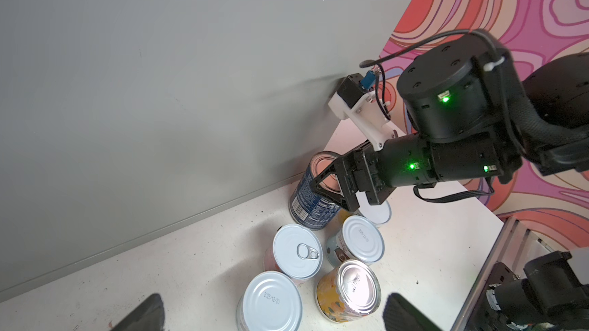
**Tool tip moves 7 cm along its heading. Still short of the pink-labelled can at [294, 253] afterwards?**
yep

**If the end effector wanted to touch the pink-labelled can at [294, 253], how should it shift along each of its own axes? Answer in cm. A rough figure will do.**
3 cm right, 14 cm down, 18 cm forward

